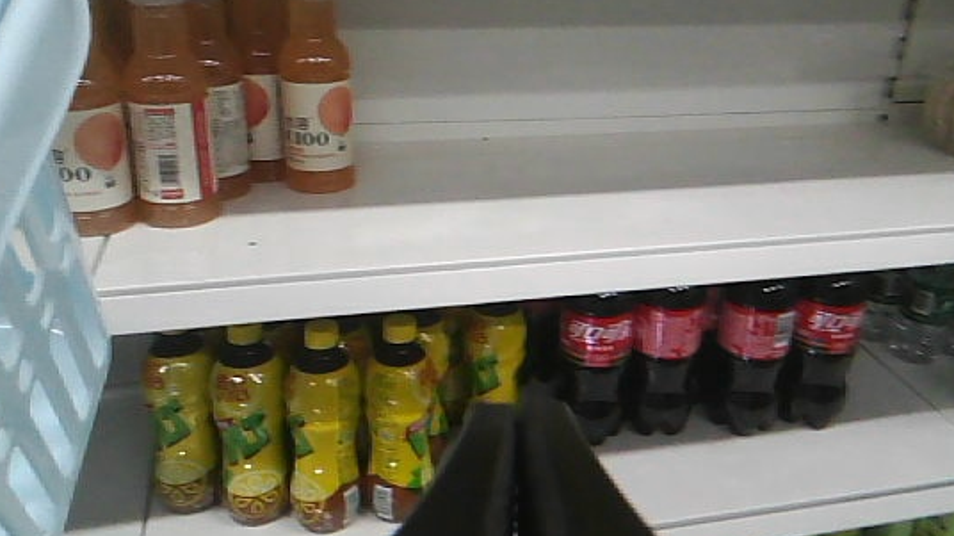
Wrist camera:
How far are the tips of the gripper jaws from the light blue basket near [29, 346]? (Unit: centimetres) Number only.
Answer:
13.9
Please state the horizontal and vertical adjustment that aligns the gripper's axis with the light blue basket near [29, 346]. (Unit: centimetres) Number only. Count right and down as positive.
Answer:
-11.0, 2.4
